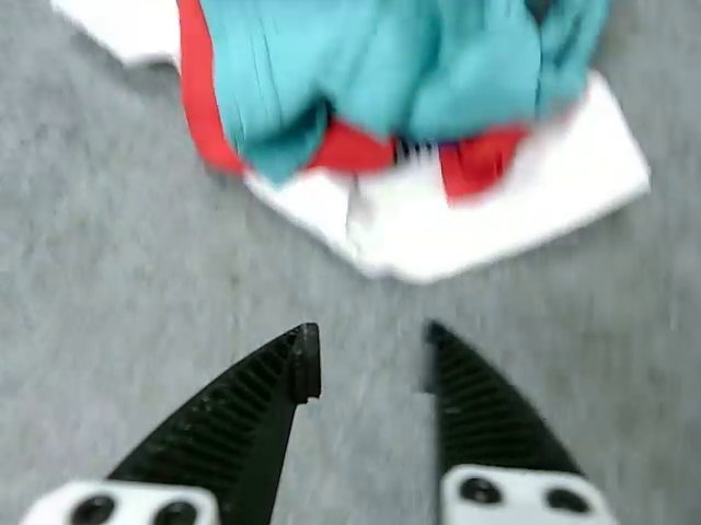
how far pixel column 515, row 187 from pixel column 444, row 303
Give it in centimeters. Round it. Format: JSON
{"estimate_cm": 7}
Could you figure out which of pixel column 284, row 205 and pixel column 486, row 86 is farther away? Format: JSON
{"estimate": "pixel column 284, row 205"}
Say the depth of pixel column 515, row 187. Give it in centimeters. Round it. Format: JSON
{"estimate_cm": 25}
